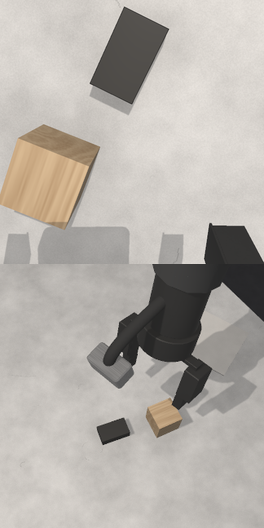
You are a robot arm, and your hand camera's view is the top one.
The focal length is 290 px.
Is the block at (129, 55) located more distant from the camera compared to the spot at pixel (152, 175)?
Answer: no
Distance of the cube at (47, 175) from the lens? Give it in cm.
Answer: around 14.5 cm
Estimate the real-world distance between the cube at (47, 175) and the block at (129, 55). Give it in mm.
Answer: around 75 mm
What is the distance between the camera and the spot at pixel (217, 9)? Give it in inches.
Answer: around 6.4 in
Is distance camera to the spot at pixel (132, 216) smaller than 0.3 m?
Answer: yes
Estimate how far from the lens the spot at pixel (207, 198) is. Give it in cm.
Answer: around 18.5 cm
